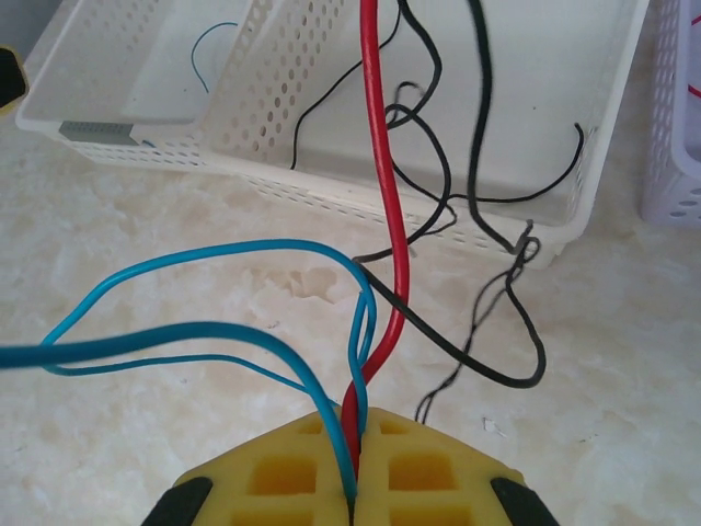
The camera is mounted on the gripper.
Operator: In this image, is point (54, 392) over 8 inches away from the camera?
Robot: Yes
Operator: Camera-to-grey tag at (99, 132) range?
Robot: About 13.5 inches
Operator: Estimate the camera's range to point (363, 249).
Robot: About 13.1 inches
